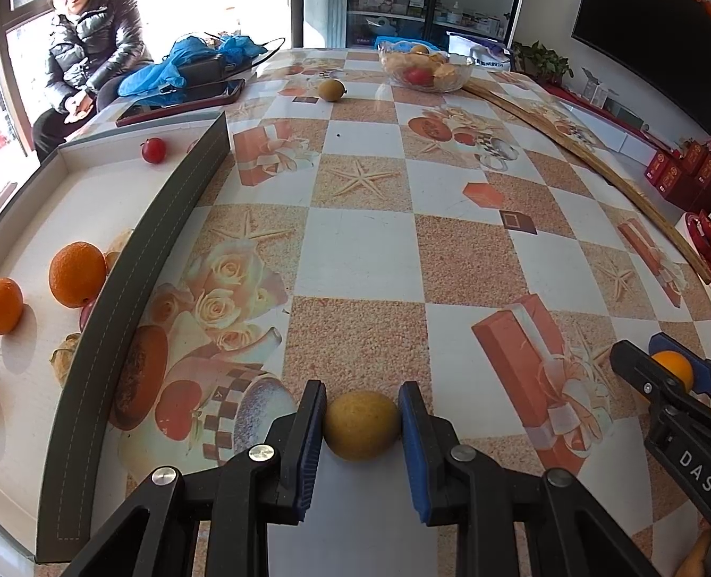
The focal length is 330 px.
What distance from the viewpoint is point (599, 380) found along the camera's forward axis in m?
0.134

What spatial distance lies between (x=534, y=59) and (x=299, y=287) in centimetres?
225.3

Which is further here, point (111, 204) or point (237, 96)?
point (237, 96)

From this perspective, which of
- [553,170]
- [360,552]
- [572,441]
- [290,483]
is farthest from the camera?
[553,170]

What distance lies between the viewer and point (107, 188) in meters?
0.204

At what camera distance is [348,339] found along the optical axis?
143 mm

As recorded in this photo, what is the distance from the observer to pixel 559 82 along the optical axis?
5.018 ft

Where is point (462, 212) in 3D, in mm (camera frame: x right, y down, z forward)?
(69, -51, 202)

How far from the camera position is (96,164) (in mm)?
227

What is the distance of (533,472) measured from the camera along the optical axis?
10.8 centimetres

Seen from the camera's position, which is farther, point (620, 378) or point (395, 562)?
point (620, 378)

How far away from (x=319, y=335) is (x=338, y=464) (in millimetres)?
57

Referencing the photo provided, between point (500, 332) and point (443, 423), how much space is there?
0.075 meters

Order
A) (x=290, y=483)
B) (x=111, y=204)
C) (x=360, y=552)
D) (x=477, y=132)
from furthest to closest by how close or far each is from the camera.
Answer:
(x=477, y=132)
(x=111, y=204)
(x=360, y=552)
(x=290, y=483)

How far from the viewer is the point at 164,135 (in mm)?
217

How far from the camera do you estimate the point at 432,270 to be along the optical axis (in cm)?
16.9

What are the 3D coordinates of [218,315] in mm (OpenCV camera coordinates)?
(-64, 12, 144)

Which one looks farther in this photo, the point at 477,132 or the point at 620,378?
the point at 477,132

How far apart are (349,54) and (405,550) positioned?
0.613 m

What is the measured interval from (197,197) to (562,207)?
0.273 meters

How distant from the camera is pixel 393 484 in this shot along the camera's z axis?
0.106 m

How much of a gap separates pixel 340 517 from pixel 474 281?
0.131 metres

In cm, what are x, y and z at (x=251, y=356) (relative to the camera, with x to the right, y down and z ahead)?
(-4.5, 2.9, 13.4)
